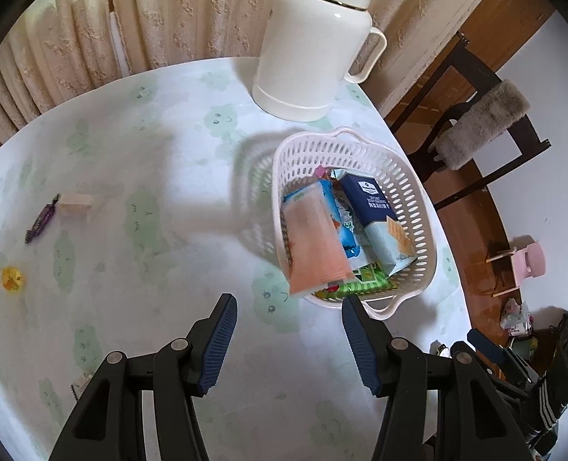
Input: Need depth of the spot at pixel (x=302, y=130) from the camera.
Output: 30.4 centimetres.
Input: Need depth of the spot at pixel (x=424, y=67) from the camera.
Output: 81.7 centimetres.
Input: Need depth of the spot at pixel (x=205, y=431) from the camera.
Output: 16.0 centimetres.
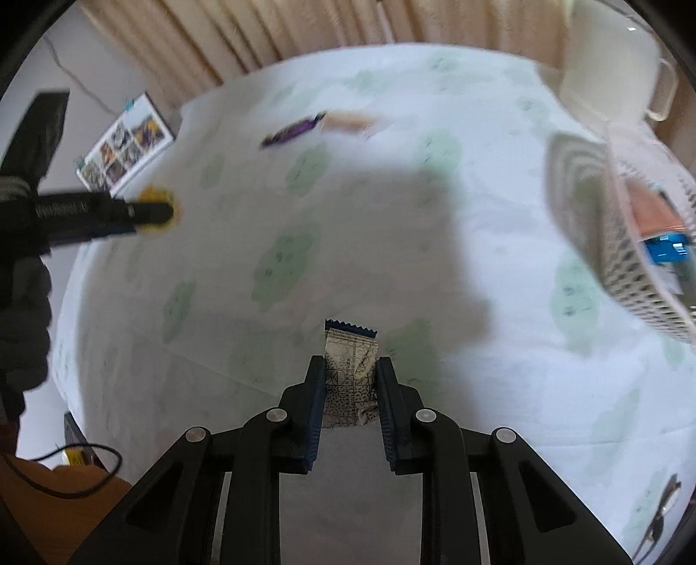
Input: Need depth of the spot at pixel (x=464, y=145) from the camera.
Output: 19.9 centimetres.
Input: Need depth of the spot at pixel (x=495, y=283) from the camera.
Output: 15.5 centimetres.
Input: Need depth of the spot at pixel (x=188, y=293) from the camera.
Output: 22.3 centimetres.
